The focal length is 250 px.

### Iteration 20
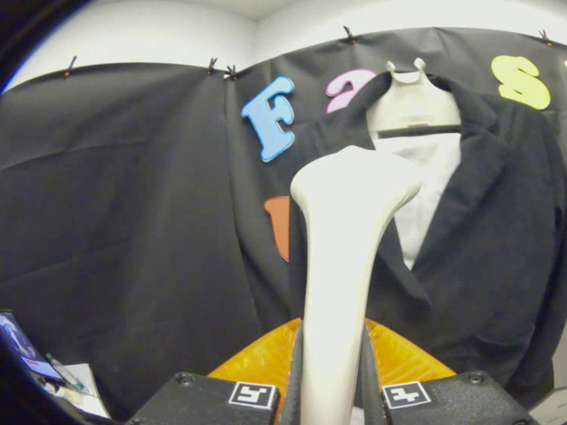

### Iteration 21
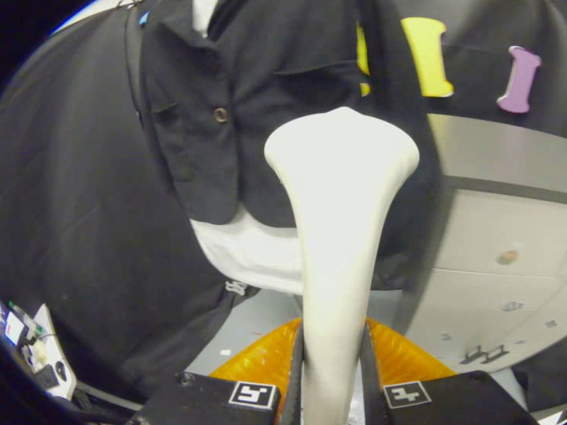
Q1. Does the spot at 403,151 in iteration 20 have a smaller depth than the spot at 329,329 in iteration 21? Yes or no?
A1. No

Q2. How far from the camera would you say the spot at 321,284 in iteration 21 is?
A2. About 11.4cm

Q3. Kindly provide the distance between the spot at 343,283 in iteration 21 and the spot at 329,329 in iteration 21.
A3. About 2.8cm

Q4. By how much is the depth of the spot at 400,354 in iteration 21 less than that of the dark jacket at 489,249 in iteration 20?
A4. 12.6cm

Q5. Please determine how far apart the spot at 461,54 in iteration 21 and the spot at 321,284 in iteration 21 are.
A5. About 63.7cm

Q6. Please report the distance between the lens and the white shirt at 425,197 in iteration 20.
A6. About 26.9cm

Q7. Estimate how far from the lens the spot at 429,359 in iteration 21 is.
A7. About 7.4cm

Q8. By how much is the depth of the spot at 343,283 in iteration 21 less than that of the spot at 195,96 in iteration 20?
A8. 75.0cm

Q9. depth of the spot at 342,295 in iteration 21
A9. About 10.9cm

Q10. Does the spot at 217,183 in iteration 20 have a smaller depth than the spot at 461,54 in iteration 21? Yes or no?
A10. No

